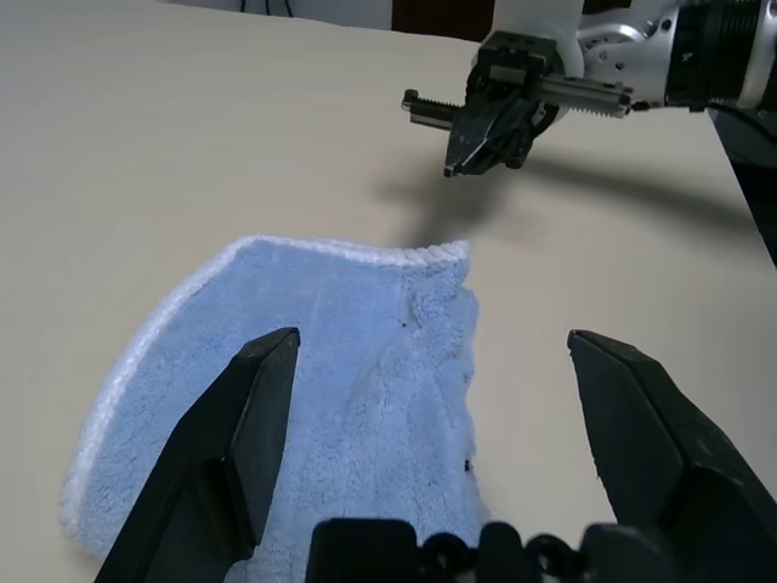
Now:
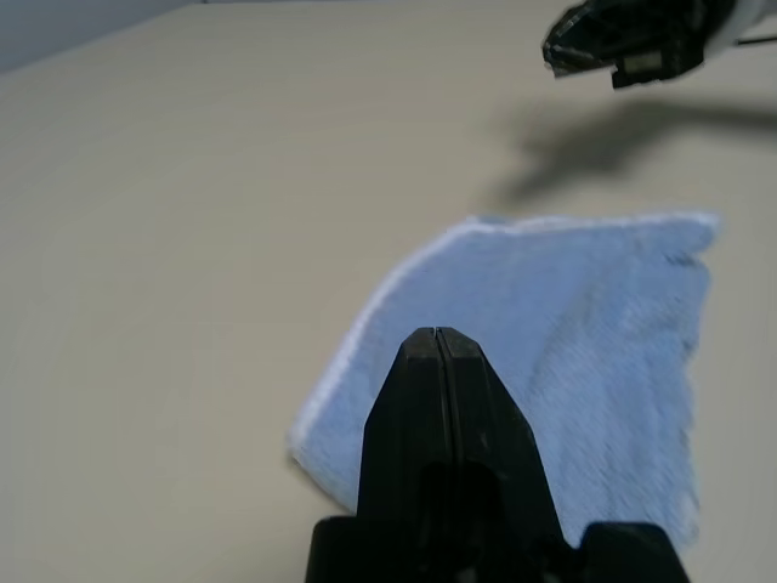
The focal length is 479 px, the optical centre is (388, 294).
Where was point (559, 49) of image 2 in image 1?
moved
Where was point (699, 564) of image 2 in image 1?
out of view
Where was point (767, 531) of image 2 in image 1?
out of view
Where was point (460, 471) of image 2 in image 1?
on the gripper
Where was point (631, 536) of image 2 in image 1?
on the gripper
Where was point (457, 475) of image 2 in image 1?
on the gripper
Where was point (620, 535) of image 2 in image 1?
on the gripper
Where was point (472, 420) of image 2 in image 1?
on the gripper
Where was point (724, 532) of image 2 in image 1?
out of view
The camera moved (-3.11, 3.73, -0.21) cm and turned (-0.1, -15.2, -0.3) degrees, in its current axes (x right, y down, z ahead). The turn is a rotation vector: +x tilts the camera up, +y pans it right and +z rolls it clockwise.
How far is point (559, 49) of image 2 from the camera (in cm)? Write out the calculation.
In image 1: it moved, so can't triangulate
Depth ≈ 25.4 cm
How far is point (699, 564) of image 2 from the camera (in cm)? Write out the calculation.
In image 1: out of view, so can't triangulate
Depth ≈ 14.3 cm
